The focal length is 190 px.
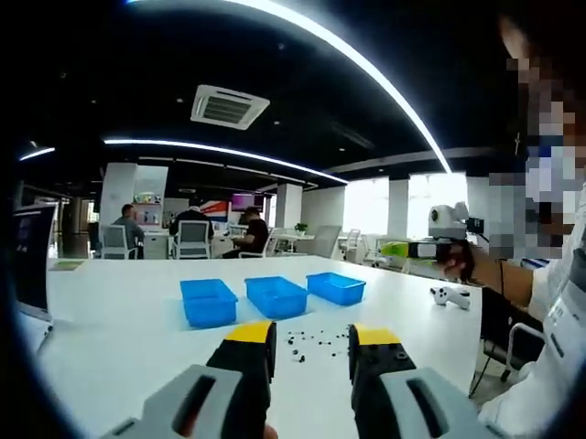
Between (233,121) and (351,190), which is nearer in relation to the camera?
(233,121)

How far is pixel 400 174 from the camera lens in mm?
3986

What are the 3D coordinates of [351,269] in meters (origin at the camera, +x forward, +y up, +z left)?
(1.049, -0.190, -0.242)

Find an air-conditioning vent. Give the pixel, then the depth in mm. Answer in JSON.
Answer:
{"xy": [229, 106], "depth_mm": 1869}

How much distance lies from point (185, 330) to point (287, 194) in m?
4.79

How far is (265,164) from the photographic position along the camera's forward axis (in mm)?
4348

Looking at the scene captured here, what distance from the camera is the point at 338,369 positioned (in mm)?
242

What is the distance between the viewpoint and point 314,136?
3091 mm

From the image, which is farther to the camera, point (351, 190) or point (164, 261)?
point (351, 190)

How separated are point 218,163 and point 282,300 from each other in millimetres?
4718

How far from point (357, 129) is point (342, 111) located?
0.56 m

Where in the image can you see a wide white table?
(119, 311)

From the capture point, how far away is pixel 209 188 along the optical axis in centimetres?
479.4

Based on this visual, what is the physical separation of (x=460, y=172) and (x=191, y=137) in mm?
5356

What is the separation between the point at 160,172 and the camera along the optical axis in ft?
9.44

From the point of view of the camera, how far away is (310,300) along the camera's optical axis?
1.812 feet

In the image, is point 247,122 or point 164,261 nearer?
point 164,261

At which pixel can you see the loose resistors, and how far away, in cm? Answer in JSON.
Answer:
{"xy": [320, 343], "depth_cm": 32.2}

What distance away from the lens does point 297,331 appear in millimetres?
365

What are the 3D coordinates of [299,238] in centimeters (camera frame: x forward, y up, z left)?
(395.8, -6.2, 15.7)
